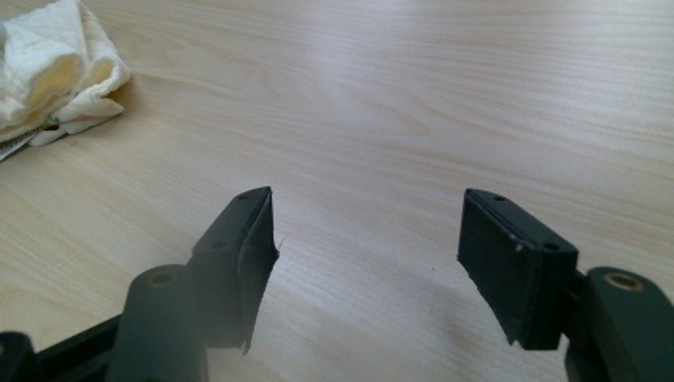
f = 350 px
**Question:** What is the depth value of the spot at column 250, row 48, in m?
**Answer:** 0.254m.

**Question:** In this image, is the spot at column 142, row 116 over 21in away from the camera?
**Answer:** No.

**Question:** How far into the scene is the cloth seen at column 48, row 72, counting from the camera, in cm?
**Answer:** 20.9cm.

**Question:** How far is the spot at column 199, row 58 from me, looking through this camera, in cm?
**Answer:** 25.7cm.

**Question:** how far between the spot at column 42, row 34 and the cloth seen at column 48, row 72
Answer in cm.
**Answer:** 4.2cm.

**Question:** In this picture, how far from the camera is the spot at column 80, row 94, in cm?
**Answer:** 21.7cm.

